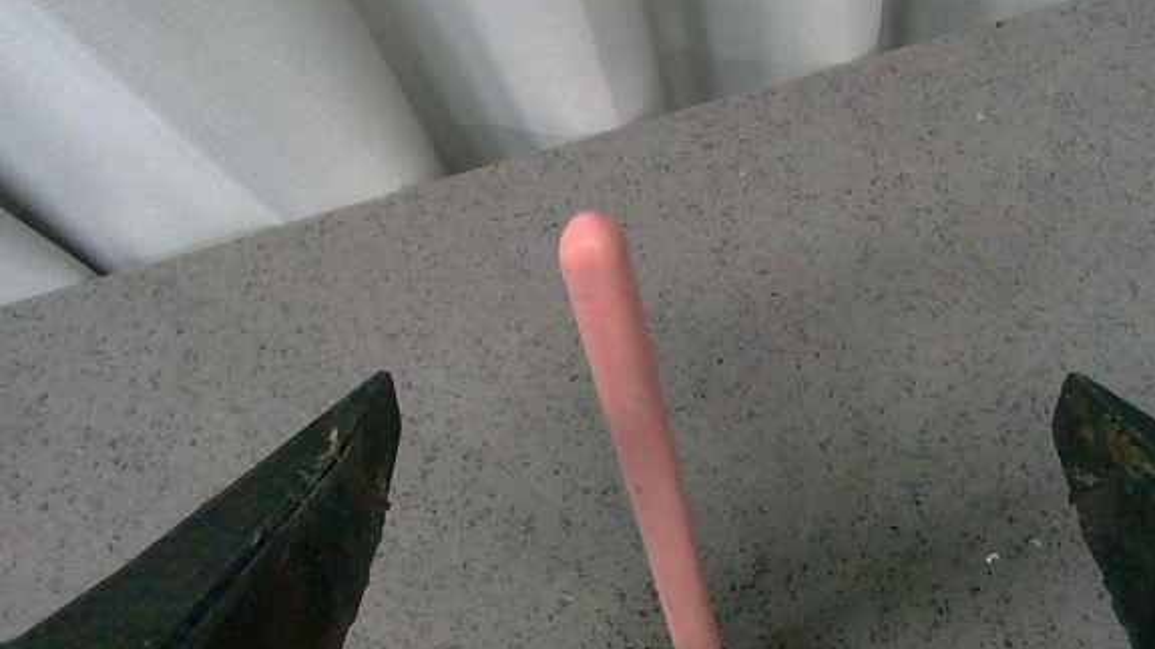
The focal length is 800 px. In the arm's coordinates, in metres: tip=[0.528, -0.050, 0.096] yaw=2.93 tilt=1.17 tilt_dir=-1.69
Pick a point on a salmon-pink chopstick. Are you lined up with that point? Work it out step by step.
Salmon-pink chopstick: at (639, 449)
Going straight down, the gripper lands at: (788, 637)
Gap right in the picture ≈ -0.009 m
Gap up in the picture ≈ -0.006 m (measured parallel to the ground, though from here the point appears above the landing spot)
Picture right, in the arm's axes = (cos(yaw), sin(yaw)) = (cos(2.93), sin(2.93)) = (-0.978, 0.210)
Picture up, in the arm's axes = (-sin(yaw), cos(yaw)) = (-0.210, -0.978)
Move = gap right × picture right + gap up × picture up = -0.009 × (-0.978, 0.210) + (-0.006) × (-0.210, -0.978) = (0.010, 0.004) m
New position = tip + move = (0.528, -0.050) + (0.010, 0.004) = (0.538, -0.046) m
Distance to move = √(0.010² + 0.004²) = 0.011 m
Lined up (within 0.02 m)? 0.011 < 0.02, so yes
